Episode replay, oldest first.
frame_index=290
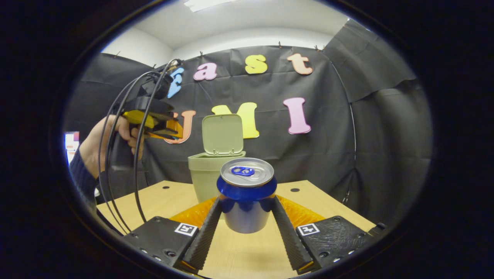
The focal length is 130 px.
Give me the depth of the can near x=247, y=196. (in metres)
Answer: 0.096
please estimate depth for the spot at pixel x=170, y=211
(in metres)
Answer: 0.406
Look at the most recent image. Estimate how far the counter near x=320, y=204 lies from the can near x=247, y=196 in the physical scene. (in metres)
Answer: 0.534
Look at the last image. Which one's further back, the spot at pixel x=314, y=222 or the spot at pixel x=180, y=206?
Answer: spot at pixel x=180, y=206
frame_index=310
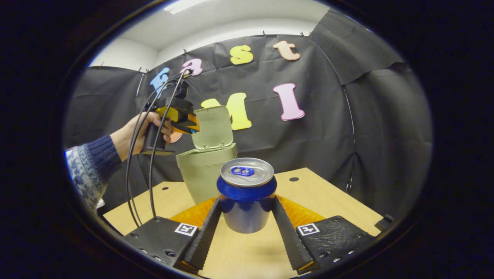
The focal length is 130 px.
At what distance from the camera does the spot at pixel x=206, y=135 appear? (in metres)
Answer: 0.537
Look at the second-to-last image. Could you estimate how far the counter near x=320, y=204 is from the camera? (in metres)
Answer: 0.424
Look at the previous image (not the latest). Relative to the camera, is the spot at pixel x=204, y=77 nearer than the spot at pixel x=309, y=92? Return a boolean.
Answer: False
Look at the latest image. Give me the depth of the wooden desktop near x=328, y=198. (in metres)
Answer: 0.378
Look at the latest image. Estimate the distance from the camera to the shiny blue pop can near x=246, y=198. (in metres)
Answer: 0.097
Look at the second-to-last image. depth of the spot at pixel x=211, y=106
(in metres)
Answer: 0.927
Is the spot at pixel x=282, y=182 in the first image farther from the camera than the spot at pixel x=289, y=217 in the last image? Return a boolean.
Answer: True
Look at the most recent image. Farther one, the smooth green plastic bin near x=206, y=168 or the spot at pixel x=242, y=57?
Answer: spot at pixel x=242, y=57
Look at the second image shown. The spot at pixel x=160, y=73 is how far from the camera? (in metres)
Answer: 0.824
